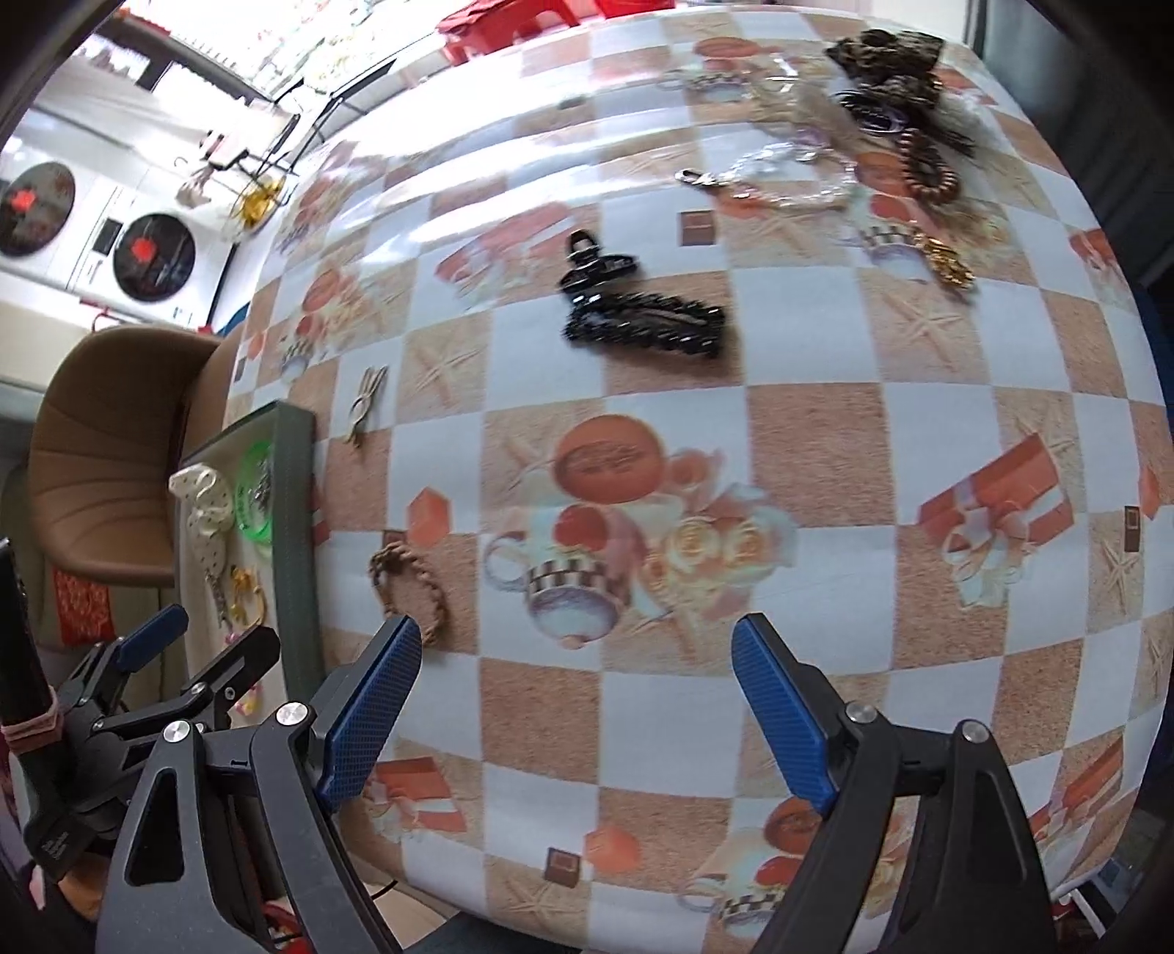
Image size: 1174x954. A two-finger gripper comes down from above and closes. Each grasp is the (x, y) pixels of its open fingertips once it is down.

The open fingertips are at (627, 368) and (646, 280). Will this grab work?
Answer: Yes

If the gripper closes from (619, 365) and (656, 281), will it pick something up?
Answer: Yes

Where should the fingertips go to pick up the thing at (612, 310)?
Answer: [[633, 381], [668, 273]]

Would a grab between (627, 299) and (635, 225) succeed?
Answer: No

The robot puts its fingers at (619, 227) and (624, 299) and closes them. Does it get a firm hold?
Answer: No

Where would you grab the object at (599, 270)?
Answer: [[595, 233], [597, 299]]

